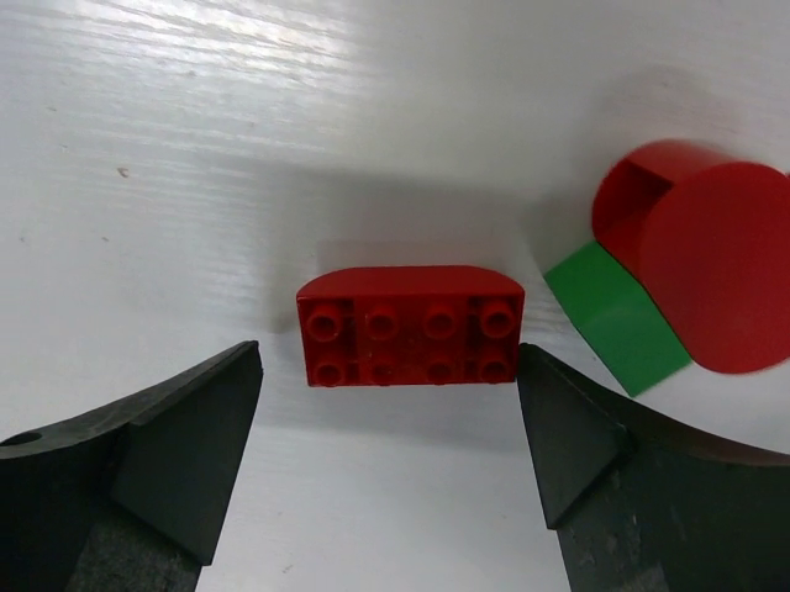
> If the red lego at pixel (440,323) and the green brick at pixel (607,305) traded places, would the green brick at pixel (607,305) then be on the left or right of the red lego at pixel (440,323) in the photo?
left
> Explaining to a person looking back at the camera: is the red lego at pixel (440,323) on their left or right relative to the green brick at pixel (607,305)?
right
